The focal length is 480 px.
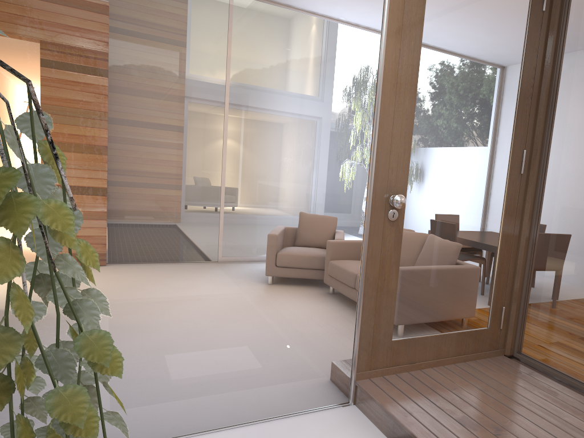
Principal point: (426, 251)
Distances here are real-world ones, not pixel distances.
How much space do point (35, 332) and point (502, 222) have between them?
2813 mm

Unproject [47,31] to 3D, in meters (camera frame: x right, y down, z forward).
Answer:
(-1.32, -0.76, 1.65)

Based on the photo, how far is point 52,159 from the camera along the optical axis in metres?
0.29

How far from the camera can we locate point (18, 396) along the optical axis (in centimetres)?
179

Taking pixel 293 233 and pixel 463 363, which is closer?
pixel 293 233

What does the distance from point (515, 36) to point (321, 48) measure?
3.93 ft

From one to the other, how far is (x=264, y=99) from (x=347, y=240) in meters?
0.76

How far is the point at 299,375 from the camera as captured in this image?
2.40m

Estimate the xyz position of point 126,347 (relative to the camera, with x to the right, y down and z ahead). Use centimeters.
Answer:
(-122, 39, 195)

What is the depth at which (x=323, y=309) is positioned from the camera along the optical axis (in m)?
2.41

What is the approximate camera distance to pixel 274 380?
2.33 metres

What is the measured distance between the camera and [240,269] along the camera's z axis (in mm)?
2148

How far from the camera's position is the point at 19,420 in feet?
0.79

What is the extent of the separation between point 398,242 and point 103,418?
7.48 feet

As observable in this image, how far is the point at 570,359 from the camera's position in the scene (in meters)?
2.80

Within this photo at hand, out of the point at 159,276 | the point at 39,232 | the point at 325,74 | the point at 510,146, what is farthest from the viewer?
the point at 510,146

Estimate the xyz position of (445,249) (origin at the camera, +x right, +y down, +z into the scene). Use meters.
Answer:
(0.10, -0.01, 2.76)

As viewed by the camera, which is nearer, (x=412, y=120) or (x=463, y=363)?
(x=412, y=120)

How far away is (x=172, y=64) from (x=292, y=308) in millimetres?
1157

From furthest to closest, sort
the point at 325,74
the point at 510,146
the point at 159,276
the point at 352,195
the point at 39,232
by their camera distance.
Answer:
the point at 510,146 > the point at 352,195 > the point at 325,74 > the point at 159,276 > the point at 39,232

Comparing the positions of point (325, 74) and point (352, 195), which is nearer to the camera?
point (325, 74)

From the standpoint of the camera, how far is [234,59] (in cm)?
198

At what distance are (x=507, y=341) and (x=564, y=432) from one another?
0.96m
